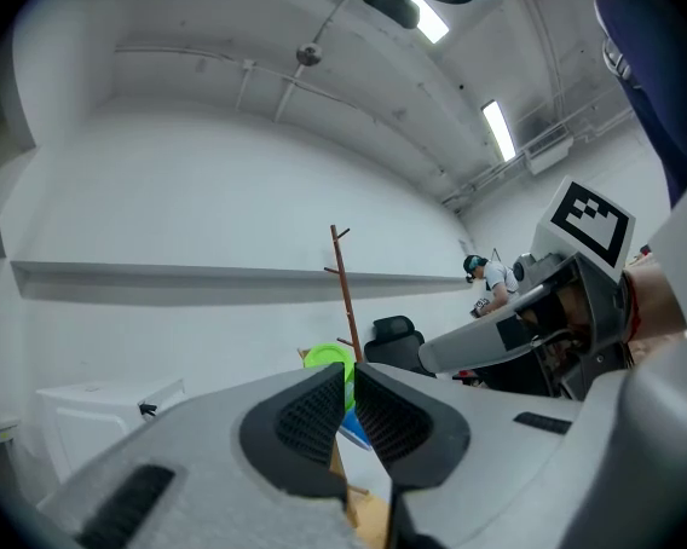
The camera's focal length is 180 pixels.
Q1. Pixel (421, 388) is how far from pixel (272, 307)? Use m. Round it. Leave out the unit.
A1. 1.0

Q2. Estimate depth: pixel (457, 261). Use m. Round it. Leave out the unit.
A2. 2.5

Q3. What's the distance to pixel (272, 307) from the camera position? Use m. Round it. Leave out the unit.
A3. 1.0

Q4. What's the spatial distance between pixel (471, 149) and pixel (457, 261)? Use m. Round it. Leave out the unit.
A4. 1.8

Q5. Tell me the distance from the camera to pixel (471, 149). Use m. Round it. Leave out the unit.
A5. 2.1

Q6. Pixel (323, 110) and pixel (234, 275): which one is nearer to the camera?
A6. pixel (234, 275)

Q7. Compute the norm of the vector from pixel (480, 209) to pixel (234, 275). Use m. Round it. Leave out the unit.
A7. 4.4

